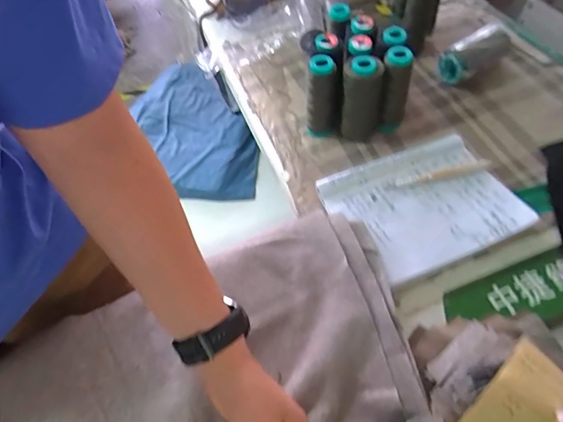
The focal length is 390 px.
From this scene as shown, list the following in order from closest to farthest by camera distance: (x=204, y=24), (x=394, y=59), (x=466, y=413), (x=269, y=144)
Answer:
(x=466, y=413) < (x=394, y=59) < (x=269, y=144) < (x=204, y=24)

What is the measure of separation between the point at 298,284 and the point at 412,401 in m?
0.160

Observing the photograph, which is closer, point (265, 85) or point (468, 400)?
point (468, 400)

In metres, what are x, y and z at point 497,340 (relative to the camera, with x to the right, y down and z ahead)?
(0.198, 0.119, 0.362)

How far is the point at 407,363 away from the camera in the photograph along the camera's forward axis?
37.7 cm

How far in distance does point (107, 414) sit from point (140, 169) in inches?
9.88

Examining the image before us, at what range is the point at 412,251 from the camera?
46.6 centimetres

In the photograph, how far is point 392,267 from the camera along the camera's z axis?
0.451m

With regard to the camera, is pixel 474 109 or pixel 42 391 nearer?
pixel 42 391

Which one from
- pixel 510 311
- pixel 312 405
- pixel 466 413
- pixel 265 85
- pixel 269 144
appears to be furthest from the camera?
pixel 265 85

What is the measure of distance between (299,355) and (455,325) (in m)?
0.162

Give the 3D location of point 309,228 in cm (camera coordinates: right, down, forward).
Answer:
(3.4, 2.2, 47.4)

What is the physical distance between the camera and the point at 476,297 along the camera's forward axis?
17.07 inches

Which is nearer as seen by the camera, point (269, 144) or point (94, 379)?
point (94, 379)

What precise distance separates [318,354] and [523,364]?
0.179 meters

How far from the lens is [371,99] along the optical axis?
1.691ft

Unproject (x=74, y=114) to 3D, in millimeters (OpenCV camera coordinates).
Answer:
(-137, -64, 261)

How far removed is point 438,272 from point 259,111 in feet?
1.168

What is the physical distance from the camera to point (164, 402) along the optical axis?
0.381 m

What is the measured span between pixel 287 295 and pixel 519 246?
0.904ft

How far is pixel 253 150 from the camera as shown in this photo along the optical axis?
0.939 m

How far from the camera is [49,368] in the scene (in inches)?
16.23

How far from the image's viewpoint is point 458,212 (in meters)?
0.483
